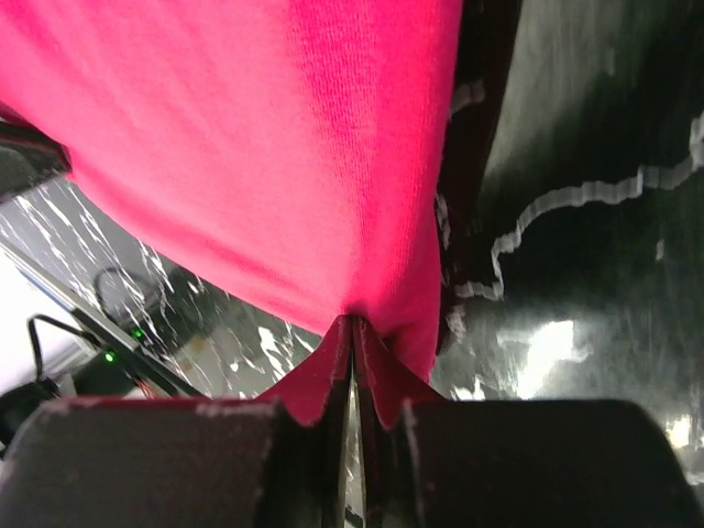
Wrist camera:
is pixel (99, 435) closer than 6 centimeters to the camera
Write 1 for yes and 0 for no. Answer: 1
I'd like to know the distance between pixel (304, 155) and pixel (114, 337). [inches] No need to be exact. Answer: 18 inches
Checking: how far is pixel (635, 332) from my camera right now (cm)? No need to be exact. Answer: 9 centimeters
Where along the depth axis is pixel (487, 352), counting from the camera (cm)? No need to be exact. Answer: 12 centimeters
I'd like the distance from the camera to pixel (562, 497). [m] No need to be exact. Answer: 0.03 meters
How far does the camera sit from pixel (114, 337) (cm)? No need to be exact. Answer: 49 centimeters
